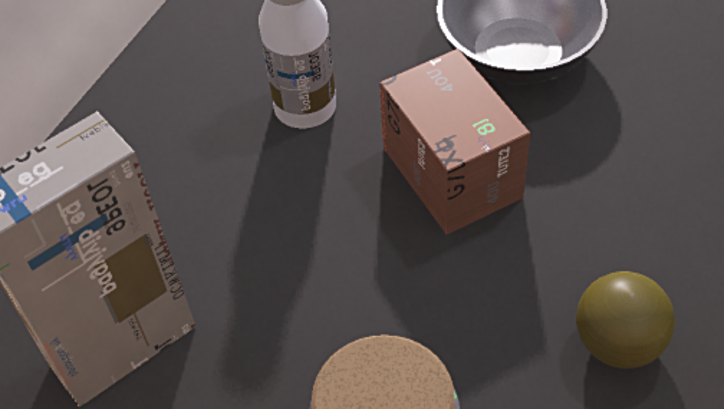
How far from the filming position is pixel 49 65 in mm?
864

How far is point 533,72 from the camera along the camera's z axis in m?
0.74

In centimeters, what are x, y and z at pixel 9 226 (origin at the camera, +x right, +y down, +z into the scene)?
(-16.8, 1.0, 51.5)

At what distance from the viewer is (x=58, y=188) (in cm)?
52.7

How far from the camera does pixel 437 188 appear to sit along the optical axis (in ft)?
2.25

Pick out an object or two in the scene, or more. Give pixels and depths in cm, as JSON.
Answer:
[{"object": "bottle", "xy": [296, 46], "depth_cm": 70.7}, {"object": "box", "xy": [81, 254], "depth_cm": 56.2}, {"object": "ball", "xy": [625, 319], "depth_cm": 60.5}]

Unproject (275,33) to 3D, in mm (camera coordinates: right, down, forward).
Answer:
(-57, -112, 704)

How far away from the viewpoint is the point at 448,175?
0.66 m

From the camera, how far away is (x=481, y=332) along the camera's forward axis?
0.67m

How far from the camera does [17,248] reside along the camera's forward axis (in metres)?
0.53

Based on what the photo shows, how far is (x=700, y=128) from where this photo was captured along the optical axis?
0.75 meters
